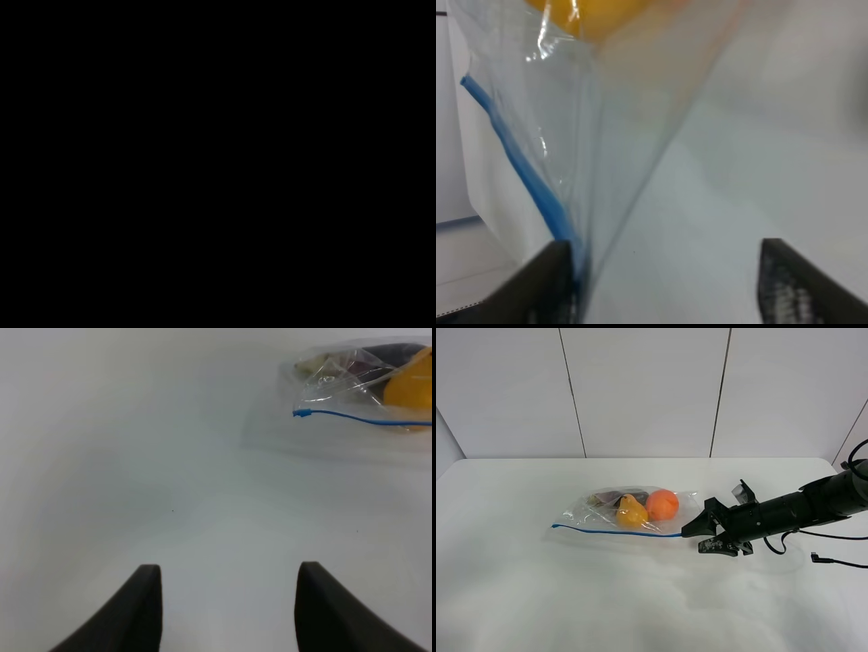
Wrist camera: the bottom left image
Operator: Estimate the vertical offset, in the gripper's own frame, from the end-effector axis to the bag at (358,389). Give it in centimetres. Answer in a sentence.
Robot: Moving 3.3 cm up aligns it.
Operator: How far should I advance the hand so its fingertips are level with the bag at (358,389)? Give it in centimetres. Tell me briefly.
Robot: Around 30.7 cm forward.
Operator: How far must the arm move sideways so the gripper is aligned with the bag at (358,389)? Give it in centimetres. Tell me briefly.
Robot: Best guess: 16.7 cm right.
